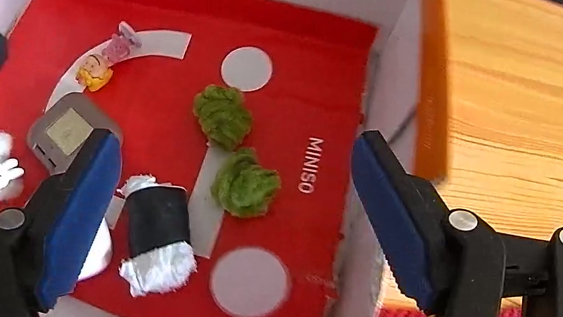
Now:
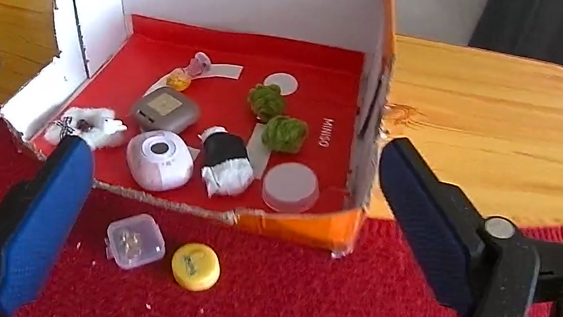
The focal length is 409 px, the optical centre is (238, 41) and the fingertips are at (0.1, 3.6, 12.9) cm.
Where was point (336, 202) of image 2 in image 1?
[314, 304]
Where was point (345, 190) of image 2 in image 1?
[330, 283]
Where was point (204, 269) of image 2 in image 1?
out of view
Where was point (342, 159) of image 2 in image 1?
[332, 214]
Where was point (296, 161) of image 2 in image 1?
[259, 244]
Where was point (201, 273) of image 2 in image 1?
out of view
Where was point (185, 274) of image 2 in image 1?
out of view
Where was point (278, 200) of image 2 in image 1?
[229, 313]
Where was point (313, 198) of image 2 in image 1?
[281, 303]
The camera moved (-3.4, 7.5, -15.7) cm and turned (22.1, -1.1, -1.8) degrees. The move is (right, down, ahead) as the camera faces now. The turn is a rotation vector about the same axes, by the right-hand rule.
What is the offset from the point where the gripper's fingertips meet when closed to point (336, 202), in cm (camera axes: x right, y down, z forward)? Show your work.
Match in image 1: (314, 304)
Lens distortion: large, but it has little effect on this depth
Without the rotation = (314, 304) rotated by (-22.1, 1.1, 1.8) degrees = (344, 629)
Disparity in y = 629 - 202 = 427 px
Pixels from centre = 629 - 41 = 588 px
Depth = (focal length * move down - pixels from centre * move ahead) / disparity = (409 * 7.5 - 588 * (-15.7)) / 427 = (3067.5 - (-9231.6)) / 427 = 12299.1 / 427 = 28.8 cm
Right of the camera ≈ 7.4 cm
Down from the camera ≈ 12.3 cm
Offset = (right, down, depth) - fingertips = (7.4, 12.3, 28.8) - (0.1, 3.6, 12.9) = (7.3, 8.7, 15.9) cm
Between the fingers? no
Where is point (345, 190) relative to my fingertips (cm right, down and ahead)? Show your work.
Match in image 1: (330, 283)
Lens distortion: large, but it has little effect on this depth
Without the rotation = (330, 283) rotated by (-22.1, 1.1, 1.8) degrees = (365, 586)
Disparity in y = 586 - 190 = 396 px
Pixels from centre = 586 - 41 = 545 px
Depth = (focal length * move down - pixels from centre * move ahead) / disparity = (409 * 7.5 - 545 * (-15.7)) / 396 = (3067.5 - (-8556.5)) / 396 = 11624 / 396 = 29.4 cm
Right of the camera ≈ 8.3 cm
Down from the camera ≈ 11.5 cm
Offset = (right, down, depth) - fingertips = (8.3, 11.5, 29.4) - (0.1, 3.6, 12.9) = (8.2, 7.9, 16.5) cm
Between the fingers? no
